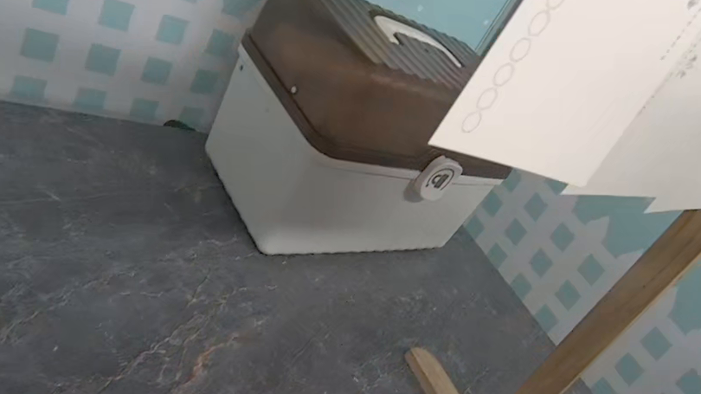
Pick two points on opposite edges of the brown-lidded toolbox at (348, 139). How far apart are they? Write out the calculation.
True span ≈ 32.6 cm
Edge pixels: (227, 90), (485, 194)
Span in the image = sqrt((485 - 227)^2 + (194 - 90)^2) = 278 px
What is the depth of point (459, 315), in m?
0.711
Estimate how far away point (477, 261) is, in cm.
84.7
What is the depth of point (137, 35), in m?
0.616
